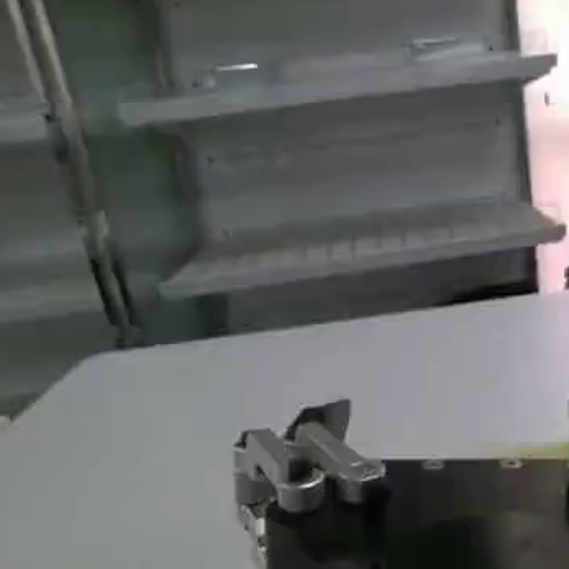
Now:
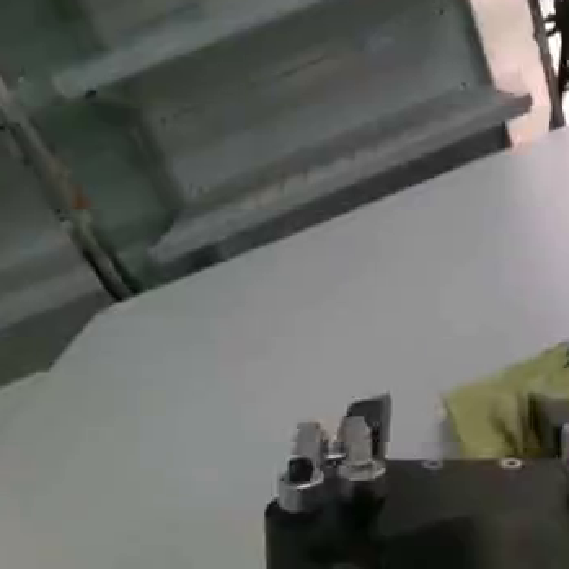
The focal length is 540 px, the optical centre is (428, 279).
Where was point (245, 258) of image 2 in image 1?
[252, 337]
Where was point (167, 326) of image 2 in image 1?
[154, 397]
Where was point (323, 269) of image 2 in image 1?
[329, 380]
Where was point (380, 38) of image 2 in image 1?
[435, 134]
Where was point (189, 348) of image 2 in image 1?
[171, 434]
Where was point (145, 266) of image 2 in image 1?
[151, 299]
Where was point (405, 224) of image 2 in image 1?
[421, 349]
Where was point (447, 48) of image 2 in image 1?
[496, 157]
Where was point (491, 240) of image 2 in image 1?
[507, 401]
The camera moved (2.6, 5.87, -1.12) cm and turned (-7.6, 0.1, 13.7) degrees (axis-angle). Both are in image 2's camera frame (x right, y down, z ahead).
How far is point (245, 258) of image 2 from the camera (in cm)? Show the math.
In image 1: (252, 337)
Lens distortion: small
Corrected for the turn = (252, 337) rotated by (7.6, -0.1, -13.7) degrees = (263, 306)
Parallax in y = 306 - 258 = 48 px
Pixels from centre = 306 - 279 = 27 px
Depth = (focal length · move down - pixels from centre · move ahead) / parallax = (540 · 5.87 - 27 · (-1.12)) / 48 = (3169.8 - (-30.24)) / 48 = 3200.04 / 48 = 66.7 cm
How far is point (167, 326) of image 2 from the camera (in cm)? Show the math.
In image 1: (154, 397)
Lens distortion: small
Corrected for the turn = (154, 397) rotated by (7.6, -0.1, -13.7) degrees = (187, 384)
Parallax in y = 384 - 326 = 58 px
Pixels from centre = 384 - 279 = 105 px
Depth = (focal length · move down - pixels from centre · move ahead) / parallax = (540 · 5.87 - 105 · (-1.12)) / 58 = (3169.8 - (-117.6)) / 58 = 3287.4 / 58 = 56.7 cm
